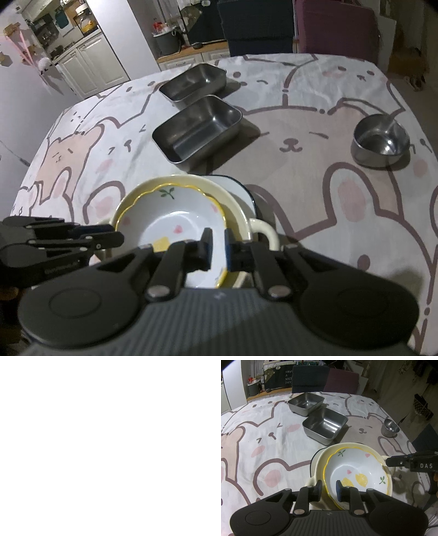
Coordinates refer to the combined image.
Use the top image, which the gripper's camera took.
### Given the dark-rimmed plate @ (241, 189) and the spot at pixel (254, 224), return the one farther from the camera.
The dark-rimmed plate @ (241, 189).

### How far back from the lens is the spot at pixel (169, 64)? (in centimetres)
Around 189.5 centimetres.

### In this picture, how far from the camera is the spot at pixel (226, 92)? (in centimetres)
Around 40.9 centimetres.

